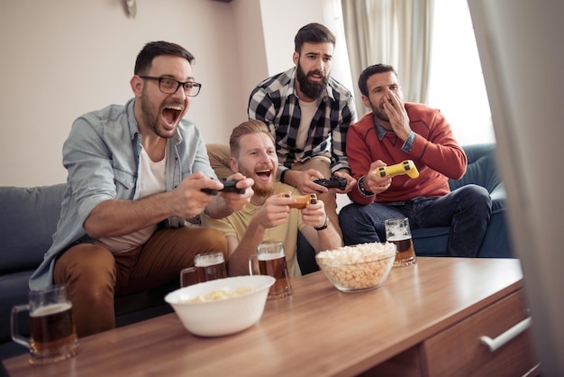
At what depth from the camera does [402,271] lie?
1215 millimetres

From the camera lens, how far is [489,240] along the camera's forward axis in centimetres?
190

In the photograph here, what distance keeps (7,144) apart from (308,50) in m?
2.02

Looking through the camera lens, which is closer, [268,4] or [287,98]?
[287,98]

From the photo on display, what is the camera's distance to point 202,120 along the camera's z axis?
3.56 meters

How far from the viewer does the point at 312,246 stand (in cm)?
181

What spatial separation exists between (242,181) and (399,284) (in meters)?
0.53

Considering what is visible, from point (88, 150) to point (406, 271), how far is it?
1.12 meters

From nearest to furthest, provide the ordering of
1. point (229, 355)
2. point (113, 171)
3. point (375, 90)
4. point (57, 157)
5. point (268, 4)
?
point (229, 355)
point (113, 171)
point (375, 90)
point (57, 157)
point (268, 4)

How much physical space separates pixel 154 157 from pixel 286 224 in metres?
0.59

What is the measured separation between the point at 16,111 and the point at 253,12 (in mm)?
1954

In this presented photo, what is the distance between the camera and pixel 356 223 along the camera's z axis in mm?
2045

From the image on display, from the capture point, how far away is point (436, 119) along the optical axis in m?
2.27

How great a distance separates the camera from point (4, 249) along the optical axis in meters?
2.08

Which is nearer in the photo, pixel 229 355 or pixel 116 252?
pixel 229 355

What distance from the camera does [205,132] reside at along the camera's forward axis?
3568 mm

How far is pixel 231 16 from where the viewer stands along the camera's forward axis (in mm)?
3812

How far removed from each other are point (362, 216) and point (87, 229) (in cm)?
123

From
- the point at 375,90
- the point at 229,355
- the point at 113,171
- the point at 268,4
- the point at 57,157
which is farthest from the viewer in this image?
the point at 268,4

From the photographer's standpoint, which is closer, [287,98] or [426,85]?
[287,98]

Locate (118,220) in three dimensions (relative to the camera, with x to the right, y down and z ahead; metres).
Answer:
(-0.50, 0.10, 1.29)

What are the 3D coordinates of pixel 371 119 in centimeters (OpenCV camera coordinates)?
(50, -38, 235)

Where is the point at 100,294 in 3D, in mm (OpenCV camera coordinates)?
(-550, 321, 1285)
